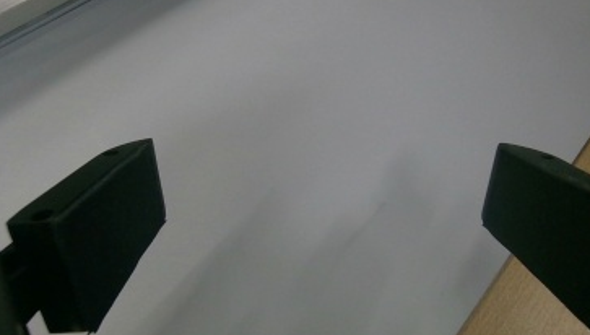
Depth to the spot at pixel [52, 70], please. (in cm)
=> About 17.3 centimeters from the camera.
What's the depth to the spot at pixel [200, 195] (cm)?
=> It's roughly 14.0 centimeters from the lens.
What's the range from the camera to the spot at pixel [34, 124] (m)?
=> 0.158 meters or so.
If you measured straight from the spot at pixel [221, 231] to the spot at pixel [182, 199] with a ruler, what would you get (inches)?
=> Estimated: 0.8 inches.
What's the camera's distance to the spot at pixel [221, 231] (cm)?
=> Roughly 13.3 centimeters.
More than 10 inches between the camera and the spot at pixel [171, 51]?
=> no
